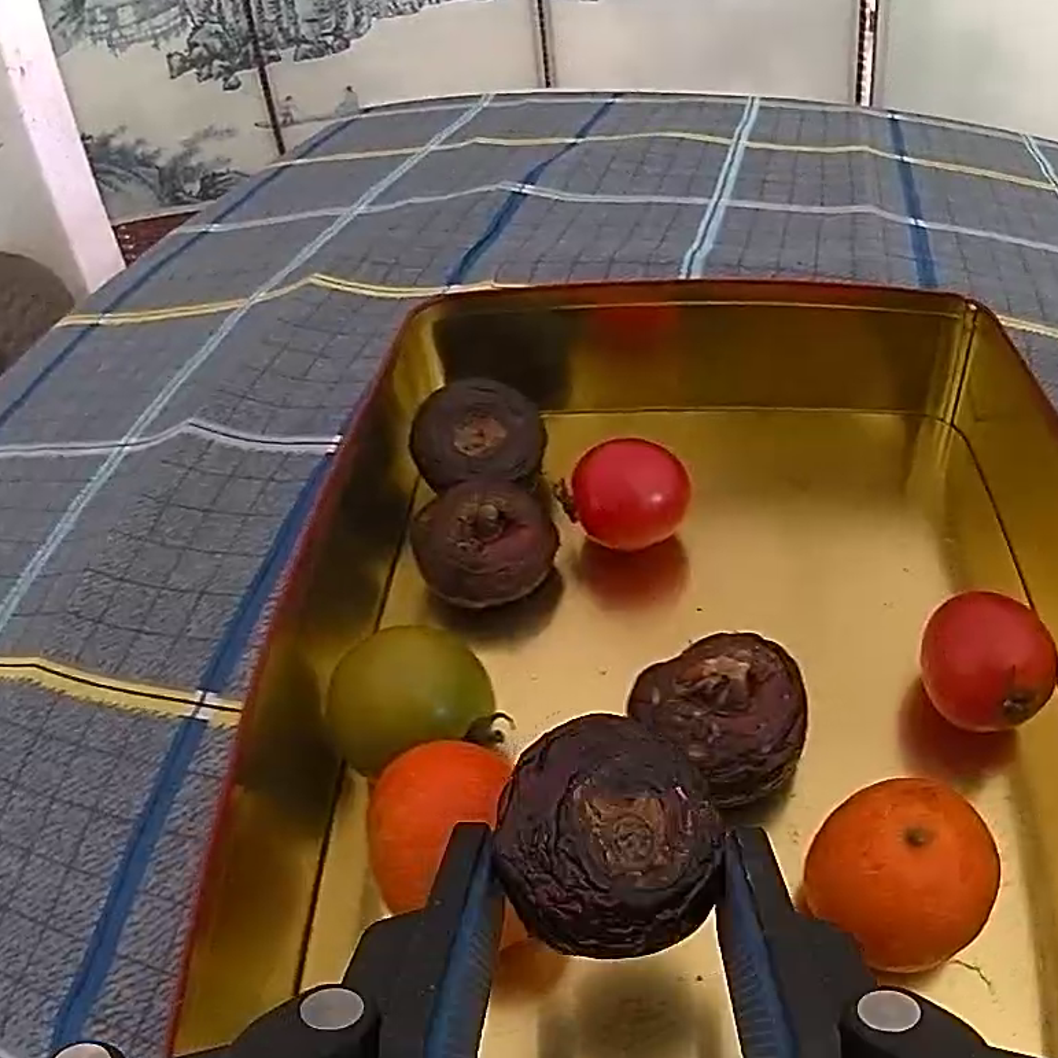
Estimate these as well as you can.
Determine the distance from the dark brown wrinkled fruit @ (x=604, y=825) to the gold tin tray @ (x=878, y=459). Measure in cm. 18.3
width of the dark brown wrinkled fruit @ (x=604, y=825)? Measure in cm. 3.1
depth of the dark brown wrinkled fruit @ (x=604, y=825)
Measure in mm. 111
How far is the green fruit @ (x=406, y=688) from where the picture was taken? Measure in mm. 167
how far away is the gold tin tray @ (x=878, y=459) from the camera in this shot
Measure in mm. 251
